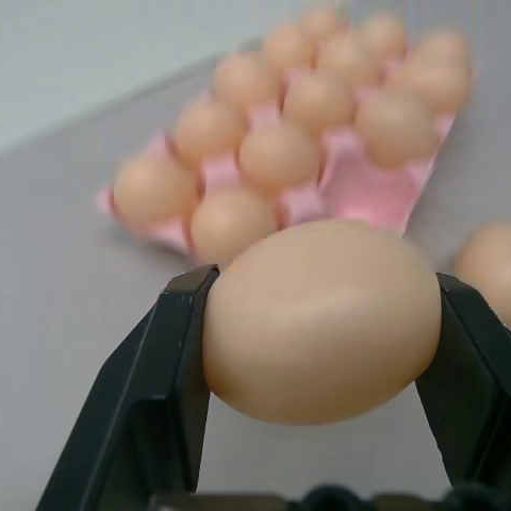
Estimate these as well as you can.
Q1. Looking at the picture, what's the actual width of the egg at pixel (323, 319)? Answer in centimeters.
A1. 4.3 centimeters

Q2. So how far away from us is the egg at pixel (323, 319) in this picture? Answer in centimeters.
A2. 7.1 centimeters

